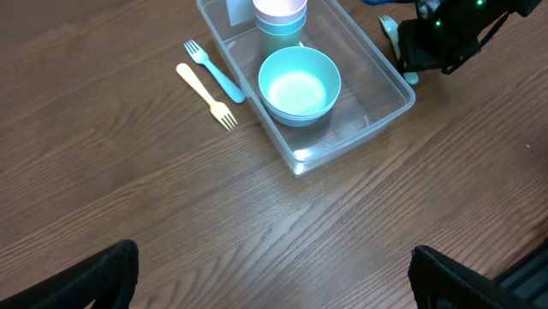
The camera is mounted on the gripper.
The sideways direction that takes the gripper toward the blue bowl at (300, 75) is right.
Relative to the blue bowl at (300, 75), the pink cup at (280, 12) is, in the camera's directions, 1 in left, 3 in up and 3 in back.
